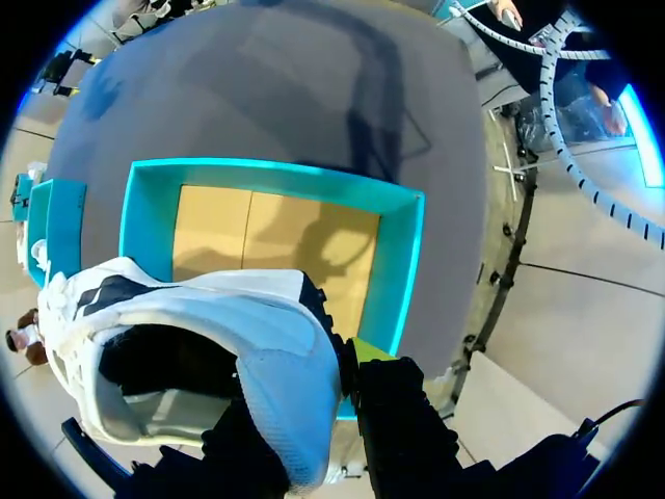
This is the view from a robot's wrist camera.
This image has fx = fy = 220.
What's the camera depth reading for point (454, 332)? (Unit: cm)
39.0 cm
Does point (286, 150) lie beyond 20 cm of the camera? Yes or no?
yes
In this picture, how far from the camera is point (364, 270)? (Unit: cm)
35.6 cm
Distance of point (196, 188) from the lens? (Unit: cm)
32.0 cm
distance from camera to point (325, 73)? (Unit: cm)
32.4 cm
